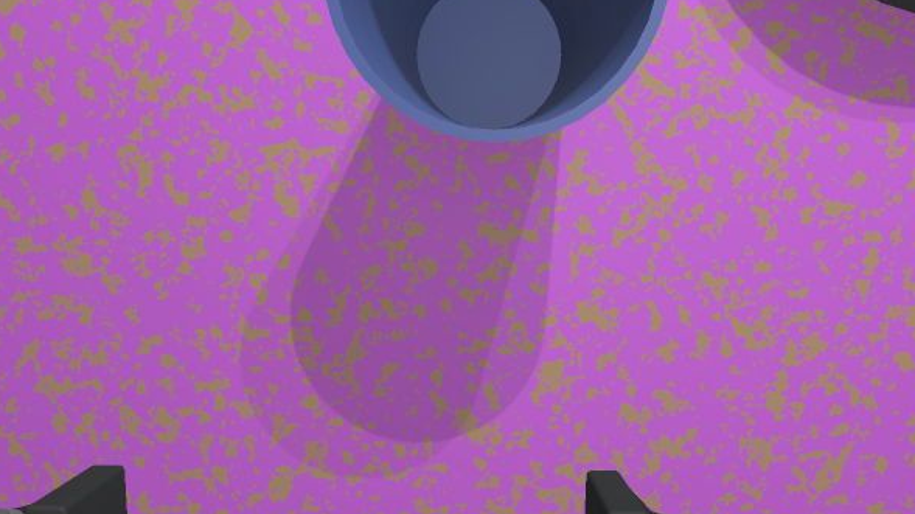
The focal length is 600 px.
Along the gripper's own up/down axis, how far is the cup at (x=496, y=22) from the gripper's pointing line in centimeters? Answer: Up by 13.2 cm.
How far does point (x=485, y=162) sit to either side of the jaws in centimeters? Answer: Right by 3.1 cm.
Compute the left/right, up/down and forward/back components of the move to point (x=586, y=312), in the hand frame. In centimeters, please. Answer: Right by 7.1 cm, up by 2.6 cm, forward by 11.1 cm.
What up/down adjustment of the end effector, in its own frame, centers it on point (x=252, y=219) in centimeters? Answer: Up by 6.2 cm.
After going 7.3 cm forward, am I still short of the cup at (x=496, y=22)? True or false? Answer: True.
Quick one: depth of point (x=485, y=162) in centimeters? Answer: 22.6 cm.
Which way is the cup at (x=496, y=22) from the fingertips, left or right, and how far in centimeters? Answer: Right by 3.5 cm.
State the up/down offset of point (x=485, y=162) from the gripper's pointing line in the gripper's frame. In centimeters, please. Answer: Up by 8.3 cm.
